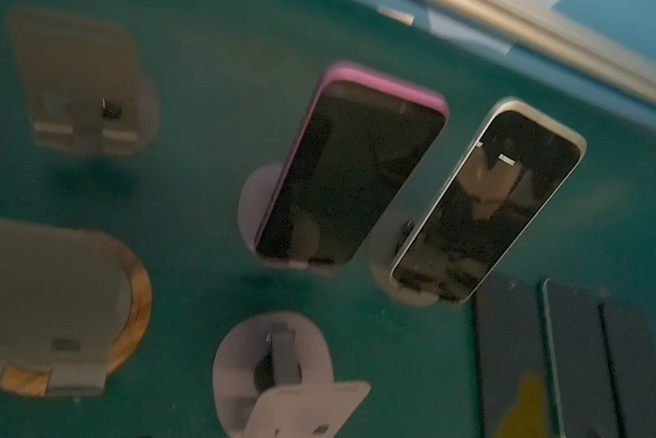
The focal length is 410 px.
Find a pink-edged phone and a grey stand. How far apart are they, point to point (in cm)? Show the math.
Pink-edged phone: at (372, 124), depth ≈ 20.8 cm
Grey stand: at (281, 401), depth ≈ 20.4 cm
Gap in the image plane ≈ 13.4 cm
Depth gap = 20.8 - 20.4 = 0.4 cm
Total distance = √(gap in the image plane² + depth gap²) = √(13.4² + 0.4²) = 13.4 cm
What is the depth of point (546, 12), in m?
0.48
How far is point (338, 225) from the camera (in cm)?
26.4
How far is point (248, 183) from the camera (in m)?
0.33
